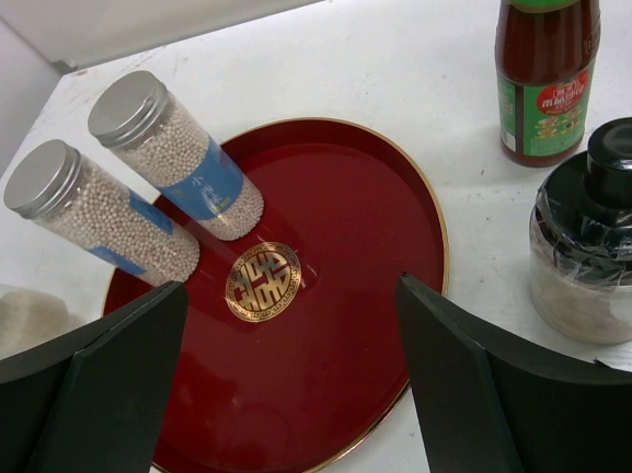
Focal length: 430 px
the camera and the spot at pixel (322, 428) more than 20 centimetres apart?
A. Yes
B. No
A. Yes
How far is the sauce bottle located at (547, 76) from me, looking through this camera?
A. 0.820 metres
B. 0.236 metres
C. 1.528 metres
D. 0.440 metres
B. 0.236 metres
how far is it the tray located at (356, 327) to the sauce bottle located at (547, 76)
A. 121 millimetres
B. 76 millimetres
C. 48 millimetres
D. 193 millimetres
D. 193 millimetres
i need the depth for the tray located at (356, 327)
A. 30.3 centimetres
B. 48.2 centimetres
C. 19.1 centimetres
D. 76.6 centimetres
A. 30.3 centimetres
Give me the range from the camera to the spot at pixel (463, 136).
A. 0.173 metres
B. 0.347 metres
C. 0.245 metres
B. 0.347 metres
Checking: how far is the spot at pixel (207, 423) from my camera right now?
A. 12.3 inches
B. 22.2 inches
A. 12.3 inches
